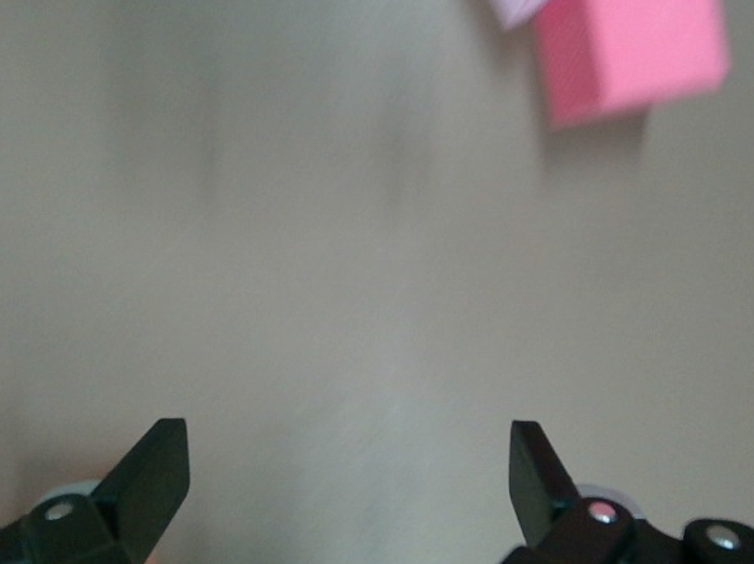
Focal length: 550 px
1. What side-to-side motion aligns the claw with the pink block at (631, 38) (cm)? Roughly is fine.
right by 12 cm
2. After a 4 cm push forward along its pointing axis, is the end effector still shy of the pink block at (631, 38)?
yep
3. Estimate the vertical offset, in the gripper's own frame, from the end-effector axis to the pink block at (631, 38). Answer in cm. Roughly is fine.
up by 15 cm
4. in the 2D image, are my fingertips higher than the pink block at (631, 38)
nope
